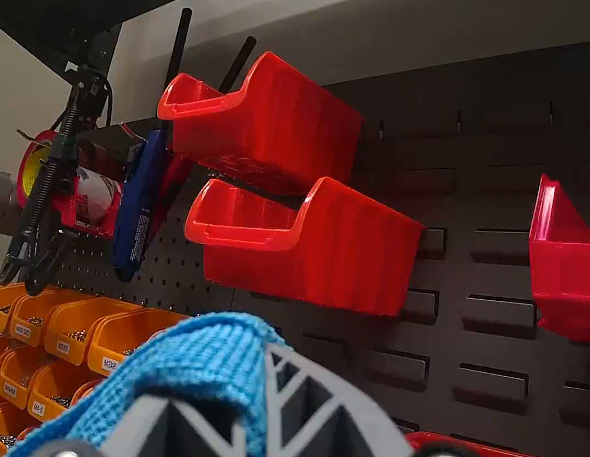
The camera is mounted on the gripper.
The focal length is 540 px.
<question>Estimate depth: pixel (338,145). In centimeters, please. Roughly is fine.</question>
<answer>47 centimeters</answer>
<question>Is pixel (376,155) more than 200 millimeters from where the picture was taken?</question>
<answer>yes</answer>
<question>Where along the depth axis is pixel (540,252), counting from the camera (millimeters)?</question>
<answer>249 millimeters</answer>
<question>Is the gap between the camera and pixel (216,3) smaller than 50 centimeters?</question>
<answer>no</answer>
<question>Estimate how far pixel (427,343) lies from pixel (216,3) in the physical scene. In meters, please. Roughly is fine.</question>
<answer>0.74 meters</answer>
